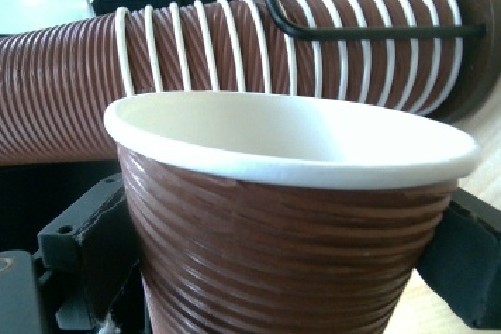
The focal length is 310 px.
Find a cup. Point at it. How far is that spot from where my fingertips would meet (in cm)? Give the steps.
Where the fingertips would meet: pixel (268, 186), depth ≈ 11.2 cm
Cup: pixel (289, 188), depth ≈ 5.1 cm
Forward = object depth − fingertip depth = 5.1 − 11.2 = -6.1 cm
Right of the fingertips ≈ -0.1 cm
Down from the fingertips ≈ -0.3 cm
Distance = √(forward² + right² + down²) = √((-6.1)² + (-0.1)² + (-0.3)²) = 6.1 cm
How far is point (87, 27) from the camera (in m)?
0.154
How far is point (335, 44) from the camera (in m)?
0.158
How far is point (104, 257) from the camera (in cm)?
7.3
